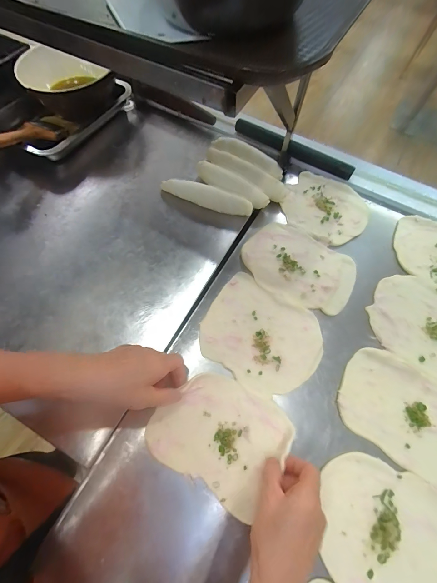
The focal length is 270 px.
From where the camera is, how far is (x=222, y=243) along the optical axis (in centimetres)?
45.1

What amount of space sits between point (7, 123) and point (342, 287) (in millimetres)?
684

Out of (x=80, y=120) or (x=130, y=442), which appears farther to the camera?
(x=80, y=120)

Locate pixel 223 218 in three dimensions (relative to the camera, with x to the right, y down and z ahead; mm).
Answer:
(9, -127, 471)

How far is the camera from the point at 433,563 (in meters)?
0.288

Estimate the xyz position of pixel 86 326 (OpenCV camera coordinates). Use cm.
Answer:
(-18.8, 5.0, 38.3)

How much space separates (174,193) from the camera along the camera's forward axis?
0.483 meters

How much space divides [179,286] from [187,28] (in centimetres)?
29.1

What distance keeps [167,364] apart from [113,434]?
0.394 feet

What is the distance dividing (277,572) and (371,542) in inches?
5.91

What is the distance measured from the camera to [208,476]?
1.009ft

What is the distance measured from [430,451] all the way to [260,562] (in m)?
0.254

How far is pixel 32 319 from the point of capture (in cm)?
38.2

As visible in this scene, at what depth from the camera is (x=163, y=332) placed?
0.390 meters

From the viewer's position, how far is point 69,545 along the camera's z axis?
0.955ft

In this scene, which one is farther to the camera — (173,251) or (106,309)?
(173,251)

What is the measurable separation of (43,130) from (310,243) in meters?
0.538

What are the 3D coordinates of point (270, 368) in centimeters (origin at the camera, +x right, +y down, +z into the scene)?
(7.0, 10.4, 36.4)

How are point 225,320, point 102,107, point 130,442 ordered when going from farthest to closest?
point 102,107 > point 225,320 > point 130,442

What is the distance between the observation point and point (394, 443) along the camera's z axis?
33.3 centimetres

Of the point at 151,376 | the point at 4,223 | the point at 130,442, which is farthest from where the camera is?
the point at 4,223

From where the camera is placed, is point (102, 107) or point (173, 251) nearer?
point (173, 251)

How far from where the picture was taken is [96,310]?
1.297 feet
